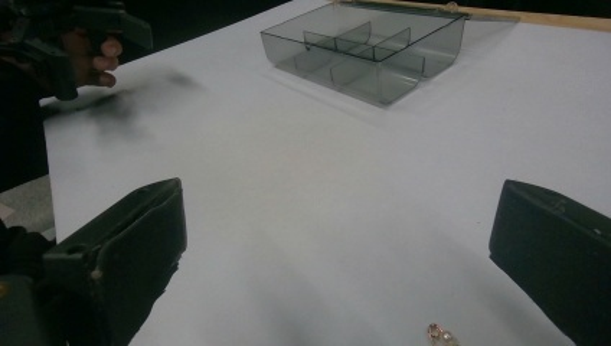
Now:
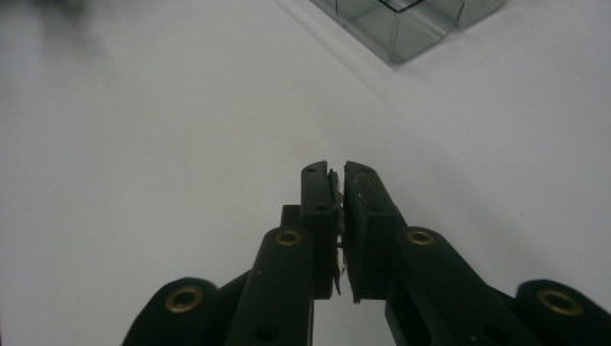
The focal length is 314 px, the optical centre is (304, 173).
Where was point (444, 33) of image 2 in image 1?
[416, 81]
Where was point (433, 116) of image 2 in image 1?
[423, 131]
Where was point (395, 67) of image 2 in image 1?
[385, 107]
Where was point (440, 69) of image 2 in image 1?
[420, 104]
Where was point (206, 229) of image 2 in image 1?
[254, 236]
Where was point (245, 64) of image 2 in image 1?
[266, 124]
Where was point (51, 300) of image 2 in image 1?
hidden
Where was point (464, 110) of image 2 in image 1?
[447, 124]
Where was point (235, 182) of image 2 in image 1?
[273, 199]
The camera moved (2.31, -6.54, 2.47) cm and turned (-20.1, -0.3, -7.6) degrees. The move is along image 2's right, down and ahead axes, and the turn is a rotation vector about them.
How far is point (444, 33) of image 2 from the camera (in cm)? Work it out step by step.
Same point in image 1: (416, 81)
Lens distortion: small
Corrected for the turn = (416, 81) rotated by (20.1, 0.3, 7.6) degrees = (460, -38)
Disparity in y = -38 - 33 = -71 px
Pixels from centre = -38 - 173 = -211 px
Depth = (focal length * move down - pixels from centre * move ahead) / disparity = (314 * (-6.54) - (-211) * 2.47) / (-71) = (-2053.56 - (-521.17)) / (-71) = -1532.39 / (-71) = 21.6 cm
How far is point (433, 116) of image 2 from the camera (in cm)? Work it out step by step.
Same point in image 1: (423, 131)
Lens distortion: small
Corrected for the turn = (423, 131) rotated by (20.1, 0.3, 7.6) degrees = (451, 27)
Disparity in y = 27 - 116 = -89 px
Pixels from centre = 27 - 173 = -146 px
Depth = (focal length * move down - pixels from centre * move ahead) / disparity = (314 * (-6.54) - (-146) * 2.47) / (-89) = (-2053.56 - (-360.62)) / (-89) = -1692.94 / (-89) = 19.0 cm
